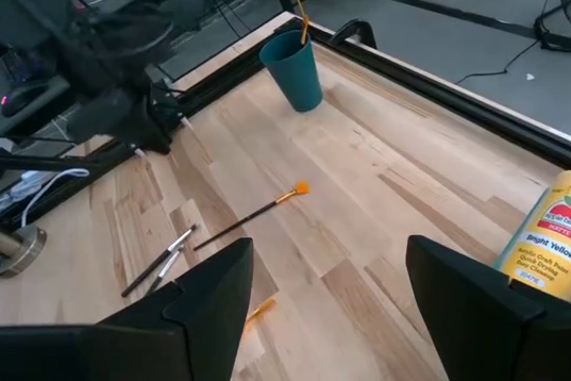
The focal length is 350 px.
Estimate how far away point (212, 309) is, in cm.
7.0
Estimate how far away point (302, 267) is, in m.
0.397
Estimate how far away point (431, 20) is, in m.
2.173
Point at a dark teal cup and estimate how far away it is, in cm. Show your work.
Pixel: (296, 63)
Edge pixels: (275, 35), (321, 101)
Size in the image = sqrt((321 - 275)^2 + (101 - 35)^2) = 80 px
Physical size: about 12.4 cm
Depth = focal length * physical size / size in the image = 350 * 12.4 / 80 = 54.2 cm
